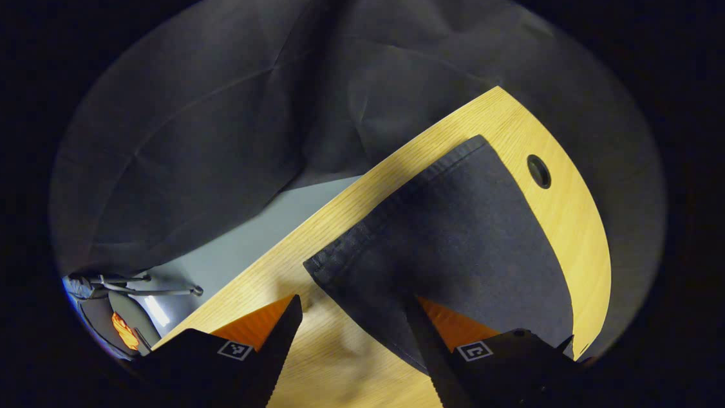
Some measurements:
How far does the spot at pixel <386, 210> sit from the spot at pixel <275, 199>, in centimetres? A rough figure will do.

around 93 centimetres

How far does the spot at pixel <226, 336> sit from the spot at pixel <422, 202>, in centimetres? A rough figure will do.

around 16 centimetres

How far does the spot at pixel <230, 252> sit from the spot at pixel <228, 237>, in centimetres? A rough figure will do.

around 10 centimetres

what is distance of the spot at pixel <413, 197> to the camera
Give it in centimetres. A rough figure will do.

around 14 centimetres

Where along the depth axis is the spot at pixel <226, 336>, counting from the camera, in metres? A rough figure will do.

around 0.07 metres

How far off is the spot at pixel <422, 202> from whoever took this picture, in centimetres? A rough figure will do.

around 14 centimetres

